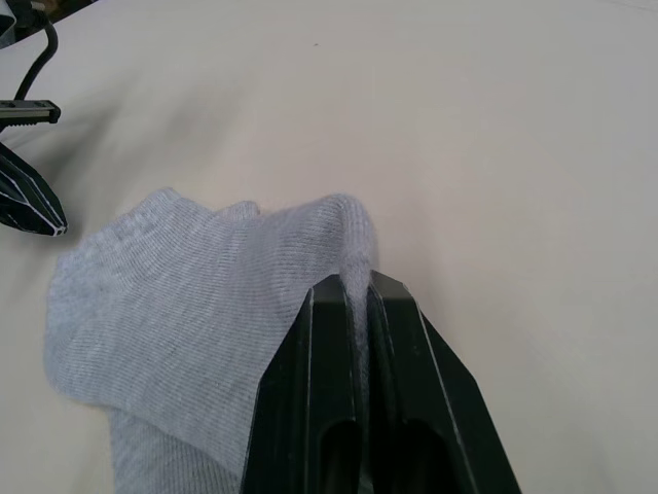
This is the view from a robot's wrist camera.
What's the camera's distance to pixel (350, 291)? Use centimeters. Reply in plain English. Pixel (350, 291) is at a depth of 8.2 centimeters.
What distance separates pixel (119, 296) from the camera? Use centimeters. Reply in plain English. The camera sees pixel (119, 296) at a depth of 15.6 centimeters.
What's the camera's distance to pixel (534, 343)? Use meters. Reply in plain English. The range from the camera to pixel (534, 343) is 0.112 meters.
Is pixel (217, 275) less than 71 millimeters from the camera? No
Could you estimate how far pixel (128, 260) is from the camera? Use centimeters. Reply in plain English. The distance from the camera to pixel (128, 260) is 16.5 centimeters.
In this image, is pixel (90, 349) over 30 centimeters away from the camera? No
